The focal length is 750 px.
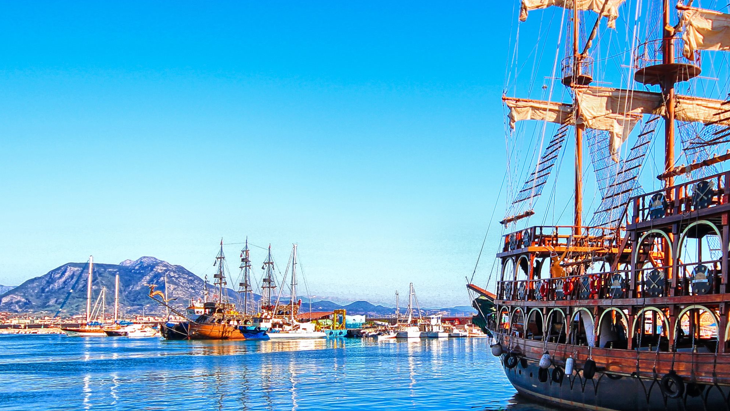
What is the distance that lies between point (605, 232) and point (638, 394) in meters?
14.0

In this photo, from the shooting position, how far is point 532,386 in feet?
111

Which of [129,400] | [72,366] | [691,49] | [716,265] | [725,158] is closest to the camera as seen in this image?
[716,265]

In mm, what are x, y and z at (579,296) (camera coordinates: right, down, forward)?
(8837, 3744, 29897)

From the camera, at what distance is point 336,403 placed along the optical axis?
36.8m

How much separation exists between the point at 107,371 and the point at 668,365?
48549mm

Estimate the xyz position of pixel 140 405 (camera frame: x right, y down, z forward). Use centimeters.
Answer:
(-1055, 950, 3682)

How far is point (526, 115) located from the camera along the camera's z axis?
45.0 m

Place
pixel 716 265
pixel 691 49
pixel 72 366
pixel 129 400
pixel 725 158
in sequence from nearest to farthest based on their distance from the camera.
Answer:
pixel 716 265, pixel 725 158, pixel 691 49, pixel 129 400, pixel 72 366

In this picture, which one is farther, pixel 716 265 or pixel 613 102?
pixel 613 102

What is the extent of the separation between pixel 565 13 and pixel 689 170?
2307 cm

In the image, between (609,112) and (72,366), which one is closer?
(609,112)

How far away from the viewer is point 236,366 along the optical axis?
64587mm

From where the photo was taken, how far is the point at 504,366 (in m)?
38.4

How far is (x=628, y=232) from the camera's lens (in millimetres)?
28677

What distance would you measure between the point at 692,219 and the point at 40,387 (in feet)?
137

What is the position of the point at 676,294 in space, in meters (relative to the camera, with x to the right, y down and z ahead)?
(9.73, 2.78, 22.46)

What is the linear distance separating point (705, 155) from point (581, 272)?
793 centimetres

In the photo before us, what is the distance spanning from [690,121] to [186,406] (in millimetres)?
28915

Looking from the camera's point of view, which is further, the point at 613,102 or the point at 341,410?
the point at 613,102

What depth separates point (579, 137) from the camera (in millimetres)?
45011

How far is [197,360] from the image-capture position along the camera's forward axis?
73.3m

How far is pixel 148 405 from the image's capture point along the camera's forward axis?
1445 inches
